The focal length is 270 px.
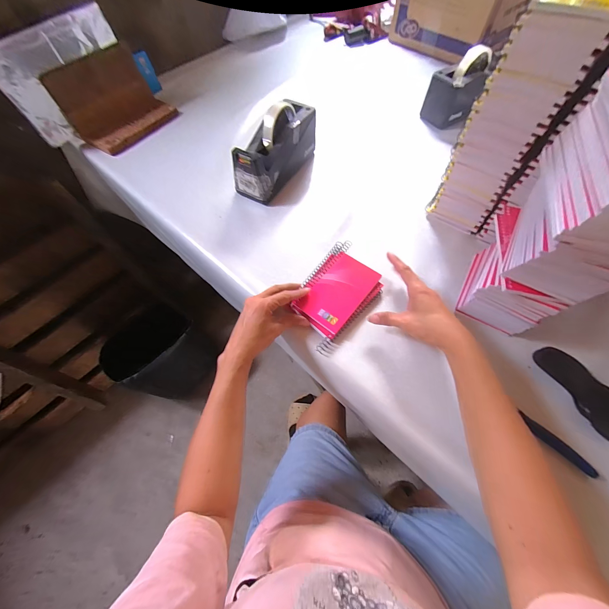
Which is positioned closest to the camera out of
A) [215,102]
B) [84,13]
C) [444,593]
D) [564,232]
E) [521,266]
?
[564,232]

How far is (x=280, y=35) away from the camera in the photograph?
85.5cm

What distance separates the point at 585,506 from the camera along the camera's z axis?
304mm

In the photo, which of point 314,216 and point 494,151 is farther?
point 314,216

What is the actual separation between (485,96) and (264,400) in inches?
42.08

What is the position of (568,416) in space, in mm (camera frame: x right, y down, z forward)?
(333, 141, 338)

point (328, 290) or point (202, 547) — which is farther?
point (328, 290)

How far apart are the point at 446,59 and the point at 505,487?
0.990 m

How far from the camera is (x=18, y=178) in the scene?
68.0 centimetres

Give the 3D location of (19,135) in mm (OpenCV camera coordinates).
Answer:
(-695, -410, 653)

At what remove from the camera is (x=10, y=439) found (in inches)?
36.53

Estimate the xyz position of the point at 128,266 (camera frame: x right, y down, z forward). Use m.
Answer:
(-0.640, -0.139, 0.978)

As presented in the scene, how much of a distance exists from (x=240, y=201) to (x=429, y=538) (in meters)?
0.665

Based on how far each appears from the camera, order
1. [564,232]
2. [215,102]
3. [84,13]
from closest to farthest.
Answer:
[564,232] → [84,13] → [215,102]

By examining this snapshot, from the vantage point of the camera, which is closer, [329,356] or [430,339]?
[430,339]

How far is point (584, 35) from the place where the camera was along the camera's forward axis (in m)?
0.267

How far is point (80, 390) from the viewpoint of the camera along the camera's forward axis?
3.372 ft

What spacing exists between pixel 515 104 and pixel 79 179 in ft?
3.355

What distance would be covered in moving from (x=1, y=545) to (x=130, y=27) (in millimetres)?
1609

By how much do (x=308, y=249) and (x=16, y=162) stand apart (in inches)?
30.89

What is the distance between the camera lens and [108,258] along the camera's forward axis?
3.077ft

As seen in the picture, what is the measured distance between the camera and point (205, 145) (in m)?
0.633

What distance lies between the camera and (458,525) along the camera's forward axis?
0.439 metres
